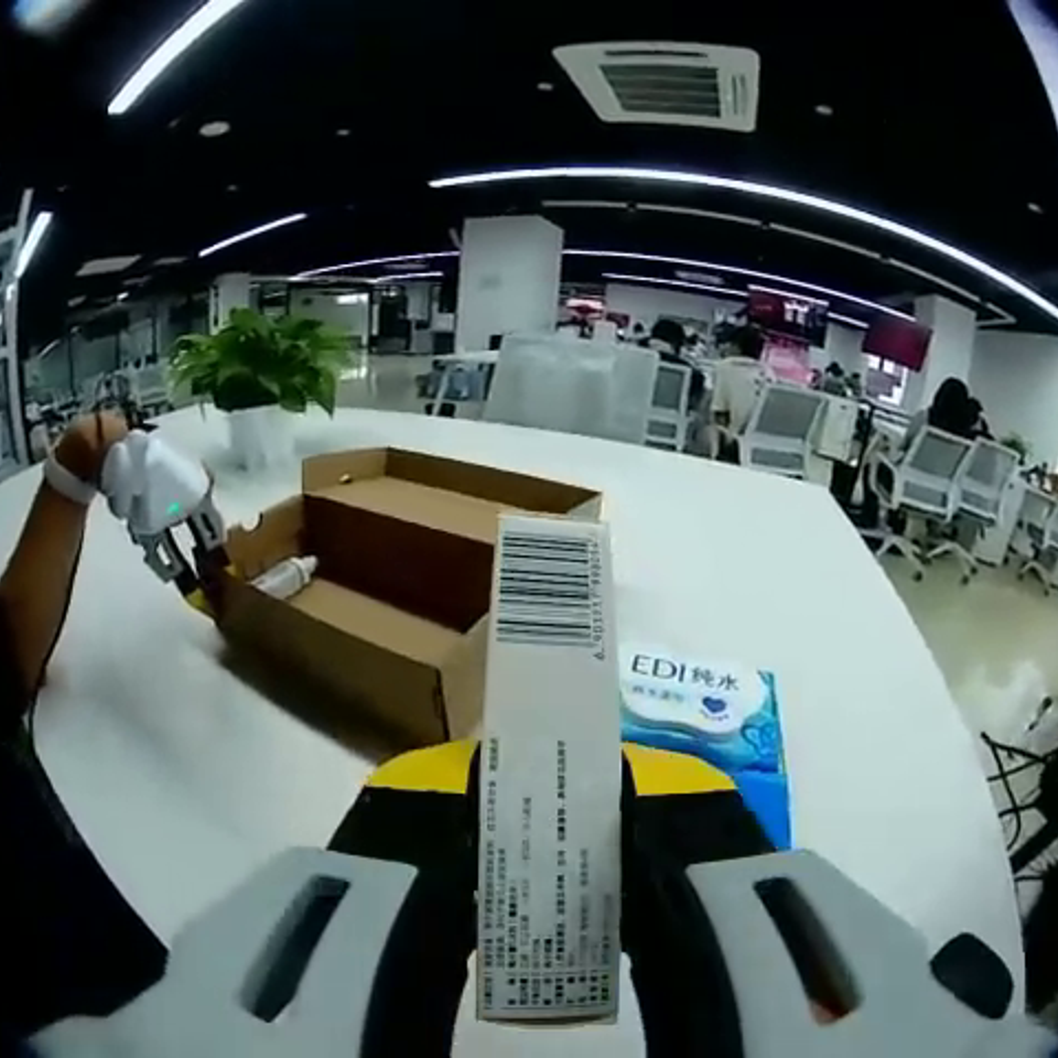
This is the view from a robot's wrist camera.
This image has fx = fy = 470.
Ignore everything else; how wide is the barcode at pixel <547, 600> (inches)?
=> 0.8 in
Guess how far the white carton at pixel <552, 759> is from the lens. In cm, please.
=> 8.3 cm
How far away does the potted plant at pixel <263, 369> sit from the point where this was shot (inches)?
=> 28.6 in
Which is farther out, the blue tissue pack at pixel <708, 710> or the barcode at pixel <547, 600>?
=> the blue tissue pack
